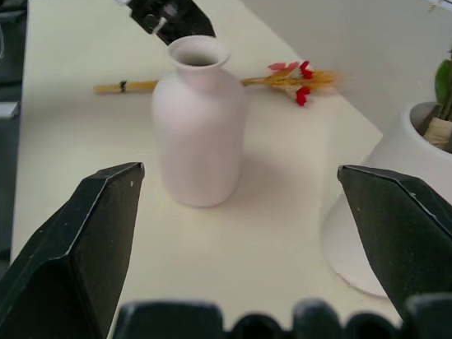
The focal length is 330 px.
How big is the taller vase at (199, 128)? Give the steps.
Actual span ≈ 14.5 cm
Opposite edges: (199, 36), (199, 206)
Span in the image = 206 - 36 = 170 px
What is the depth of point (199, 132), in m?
0.239
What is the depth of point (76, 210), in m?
0.065
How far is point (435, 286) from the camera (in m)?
0.063
